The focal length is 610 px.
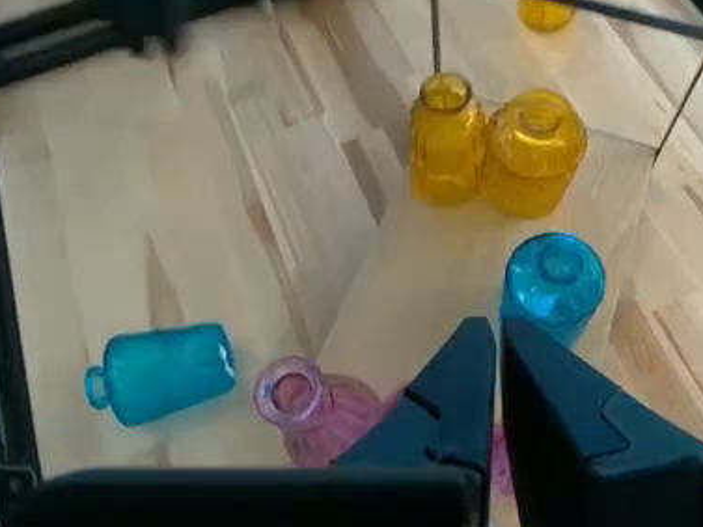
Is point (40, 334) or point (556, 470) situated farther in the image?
point (40, 334)

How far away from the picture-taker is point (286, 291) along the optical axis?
1.761ft

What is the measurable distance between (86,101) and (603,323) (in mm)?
554

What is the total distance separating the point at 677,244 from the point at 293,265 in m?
0.336

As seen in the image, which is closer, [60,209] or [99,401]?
[99,401]

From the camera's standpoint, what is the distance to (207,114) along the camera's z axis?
62.9cm

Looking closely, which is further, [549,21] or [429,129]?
[549,21]

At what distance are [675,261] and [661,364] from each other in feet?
0.303

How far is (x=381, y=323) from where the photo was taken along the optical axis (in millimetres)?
465

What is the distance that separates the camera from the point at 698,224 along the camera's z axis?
49.5 cm

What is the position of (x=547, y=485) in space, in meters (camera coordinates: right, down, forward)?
(0.024, 0.027, 0.072)

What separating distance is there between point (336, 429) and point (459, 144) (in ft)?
0.686

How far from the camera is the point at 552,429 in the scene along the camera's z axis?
0.068 meters

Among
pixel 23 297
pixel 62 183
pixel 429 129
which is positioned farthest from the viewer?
pixel 62 183

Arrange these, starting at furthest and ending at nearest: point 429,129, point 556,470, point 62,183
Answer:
point 62,183, point 429,129, point 556,470

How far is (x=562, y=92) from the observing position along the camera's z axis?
57.1 centimetres

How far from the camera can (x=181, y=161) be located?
61.0 cm

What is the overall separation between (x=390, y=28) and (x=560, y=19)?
179 millimetres

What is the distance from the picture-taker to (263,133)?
0.608 meters

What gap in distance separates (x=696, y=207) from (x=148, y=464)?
0.503 m

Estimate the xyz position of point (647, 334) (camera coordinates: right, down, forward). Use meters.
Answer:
(0.241, 0.058, 0.467)

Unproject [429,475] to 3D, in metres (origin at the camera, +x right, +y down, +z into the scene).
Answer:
(0.005, 0.012, 0.035)

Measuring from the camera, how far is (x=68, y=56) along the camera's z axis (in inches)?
26.90
